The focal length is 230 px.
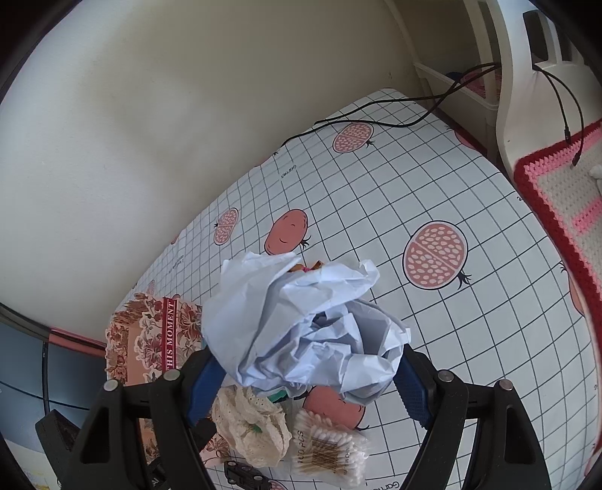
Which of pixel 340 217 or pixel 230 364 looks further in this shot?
pixel 340 217

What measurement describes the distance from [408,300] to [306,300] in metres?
0.15

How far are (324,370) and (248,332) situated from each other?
32mm

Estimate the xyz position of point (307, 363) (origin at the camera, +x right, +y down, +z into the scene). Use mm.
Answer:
(2, 37, 78)

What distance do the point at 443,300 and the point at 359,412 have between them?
12.7cm

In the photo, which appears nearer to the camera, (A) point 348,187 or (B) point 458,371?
(B) point 458,371

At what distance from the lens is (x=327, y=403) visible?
200 millimetres

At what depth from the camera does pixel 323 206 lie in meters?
0.31

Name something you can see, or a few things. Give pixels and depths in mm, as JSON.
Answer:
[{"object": "crumpled pale-blue paper wad", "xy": [301, 324], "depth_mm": 78}]

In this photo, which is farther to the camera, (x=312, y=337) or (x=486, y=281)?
(x=486, y=281)

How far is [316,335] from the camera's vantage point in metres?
0.08

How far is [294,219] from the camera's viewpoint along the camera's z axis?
34.1 centimetres

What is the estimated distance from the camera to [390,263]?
0.713 feet

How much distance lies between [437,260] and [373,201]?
0.11m

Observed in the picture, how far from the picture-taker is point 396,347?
85 mm

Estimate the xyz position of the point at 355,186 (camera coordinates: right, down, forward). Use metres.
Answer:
(0.069, -0.098, 0.285)

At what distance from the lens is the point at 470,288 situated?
159 mm

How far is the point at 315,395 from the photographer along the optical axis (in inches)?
8.30
